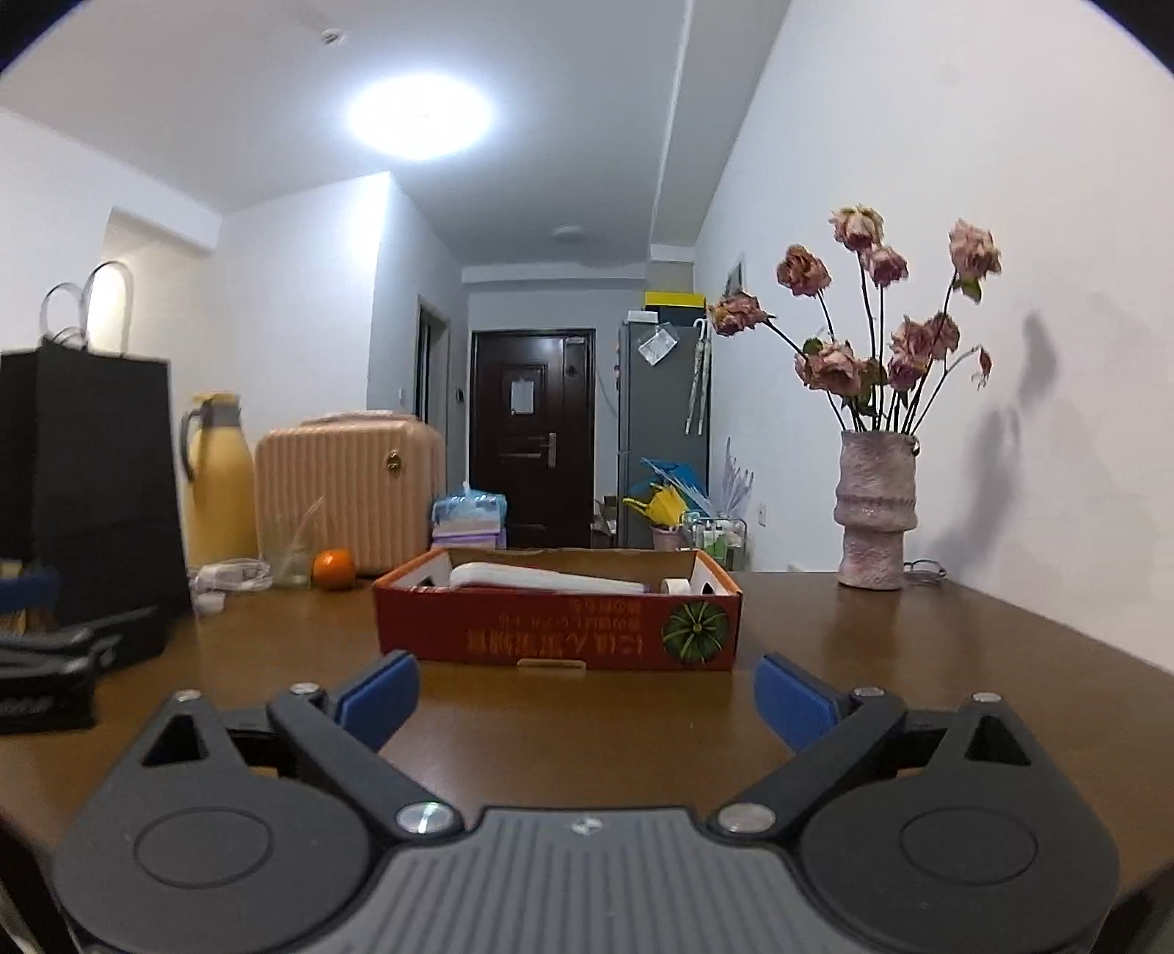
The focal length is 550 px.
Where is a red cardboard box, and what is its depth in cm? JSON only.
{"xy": [558, 628], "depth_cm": 45.9}
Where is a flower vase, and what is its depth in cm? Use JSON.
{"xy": [877, 514], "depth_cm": 72.4}
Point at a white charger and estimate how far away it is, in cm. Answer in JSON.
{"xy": [227, 577], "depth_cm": 66.2}
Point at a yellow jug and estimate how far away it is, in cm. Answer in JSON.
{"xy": [216, 481], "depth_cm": 75.8}
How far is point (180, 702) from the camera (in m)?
0.071
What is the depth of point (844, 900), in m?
0.040
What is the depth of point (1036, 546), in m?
0.585
